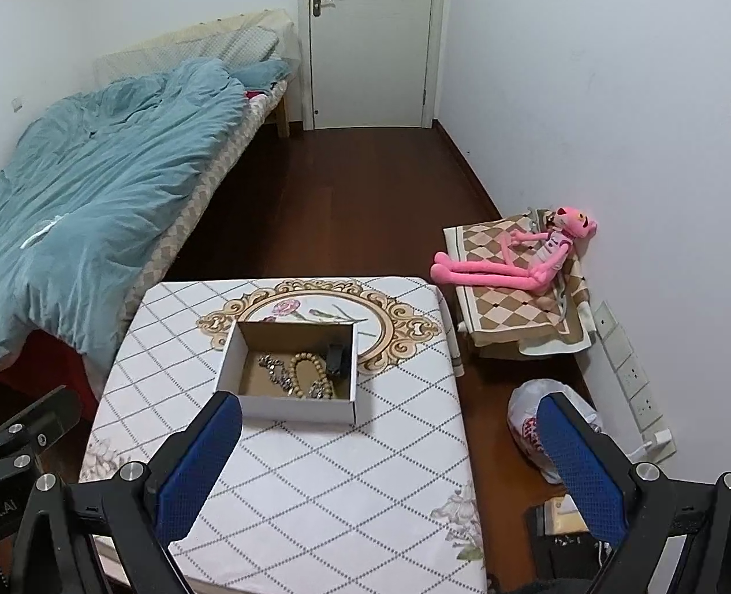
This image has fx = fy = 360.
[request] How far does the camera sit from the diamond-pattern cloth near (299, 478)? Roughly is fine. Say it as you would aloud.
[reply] Sixteen inches.
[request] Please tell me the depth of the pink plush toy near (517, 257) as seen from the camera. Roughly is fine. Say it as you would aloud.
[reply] Forty inches.
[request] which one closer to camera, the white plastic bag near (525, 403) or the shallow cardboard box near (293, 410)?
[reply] The shallow cardboard box.
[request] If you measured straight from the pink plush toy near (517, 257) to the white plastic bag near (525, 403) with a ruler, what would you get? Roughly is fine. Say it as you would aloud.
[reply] Seventeen inches.
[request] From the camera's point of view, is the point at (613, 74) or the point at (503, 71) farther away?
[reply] The point at (503, 71).
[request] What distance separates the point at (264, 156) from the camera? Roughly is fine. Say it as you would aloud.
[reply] Eighty-one inches.
